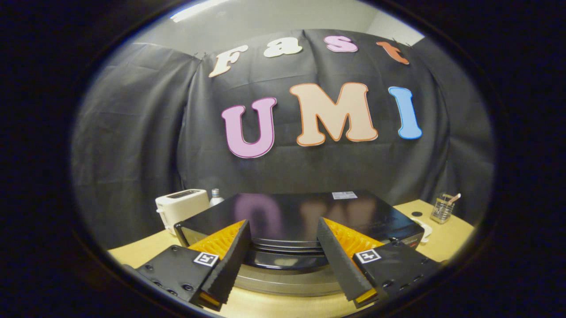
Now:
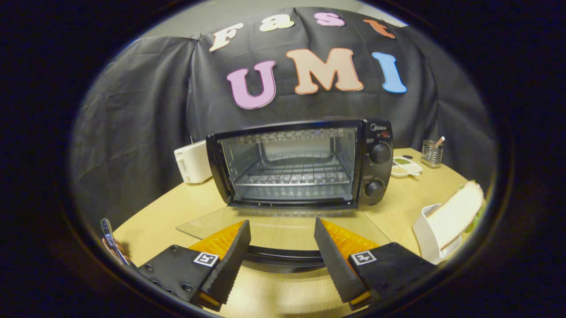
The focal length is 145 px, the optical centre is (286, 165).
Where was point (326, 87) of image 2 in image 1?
[334, 137]
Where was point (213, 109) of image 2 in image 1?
[205, 151]
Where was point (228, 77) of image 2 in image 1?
[223, 114]
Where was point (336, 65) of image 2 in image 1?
[348, 107]
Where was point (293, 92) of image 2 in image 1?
[295, 143]
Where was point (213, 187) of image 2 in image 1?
hidden
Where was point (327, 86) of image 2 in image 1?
[336, 136]
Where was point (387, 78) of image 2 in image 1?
[403, 121]
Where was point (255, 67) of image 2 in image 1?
[253, 105]
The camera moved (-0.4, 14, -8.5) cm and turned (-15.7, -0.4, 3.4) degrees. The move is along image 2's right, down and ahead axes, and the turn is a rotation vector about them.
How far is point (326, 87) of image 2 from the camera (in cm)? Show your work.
Same point in image 1: (334, 137)
Lens distortion: too large to triangulate
Estimated depth ≈ 57.7 cm
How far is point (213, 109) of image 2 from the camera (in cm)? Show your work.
Same point in image 1: (205, 151)
Lens distortion: too large to triangulate
Estimated depth ≈ 73.1 cm
